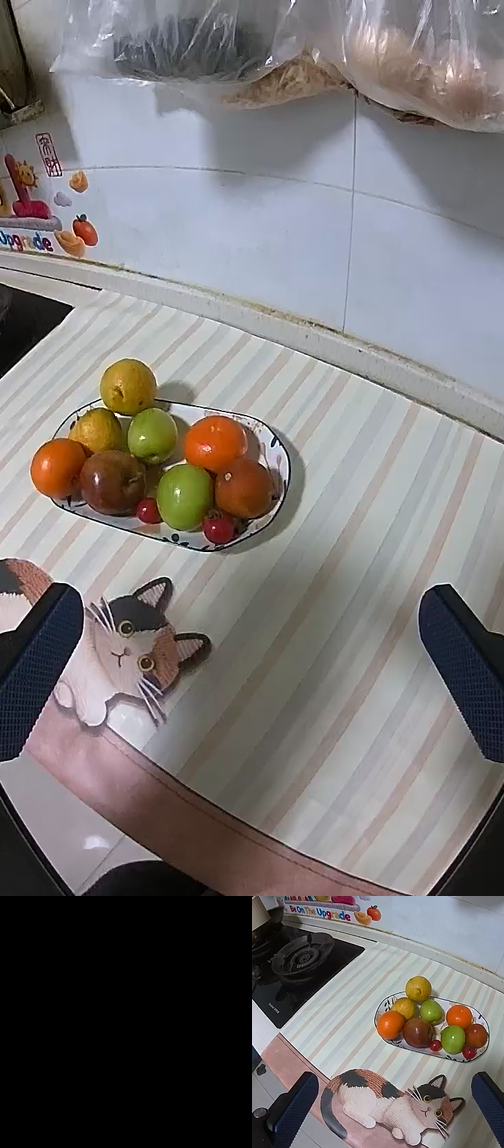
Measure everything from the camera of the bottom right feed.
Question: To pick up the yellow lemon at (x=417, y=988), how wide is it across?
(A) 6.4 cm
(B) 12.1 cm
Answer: (A) 6.4 cm

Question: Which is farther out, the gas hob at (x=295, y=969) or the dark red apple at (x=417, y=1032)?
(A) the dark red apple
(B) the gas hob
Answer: (B) the gas hob

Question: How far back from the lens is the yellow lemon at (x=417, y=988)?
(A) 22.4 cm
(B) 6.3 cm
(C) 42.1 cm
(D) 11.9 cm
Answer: (C) 42.1 cm

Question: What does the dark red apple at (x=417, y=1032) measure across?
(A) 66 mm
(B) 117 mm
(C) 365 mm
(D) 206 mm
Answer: (A) 66 mm

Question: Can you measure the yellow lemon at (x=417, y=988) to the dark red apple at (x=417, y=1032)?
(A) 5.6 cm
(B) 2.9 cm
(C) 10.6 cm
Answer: (C) 10.6 cm

